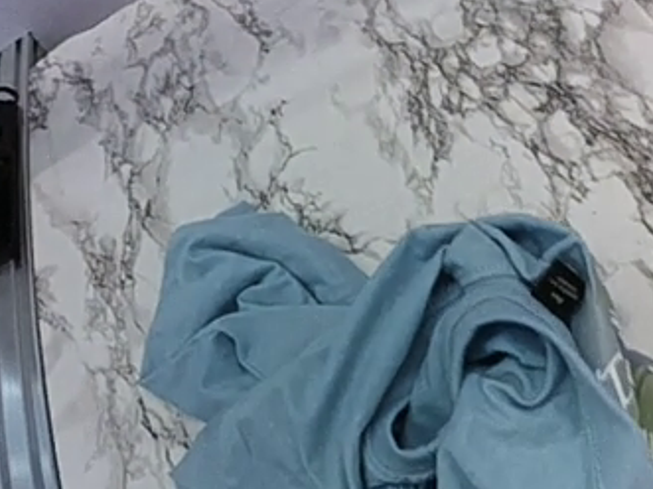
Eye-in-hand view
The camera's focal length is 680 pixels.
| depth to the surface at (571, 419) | 21.0 centimetres |
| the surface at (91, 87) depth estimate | 58.4 centimetres |
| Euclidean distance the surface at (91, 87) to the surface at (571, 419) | 51.7 centimetres |
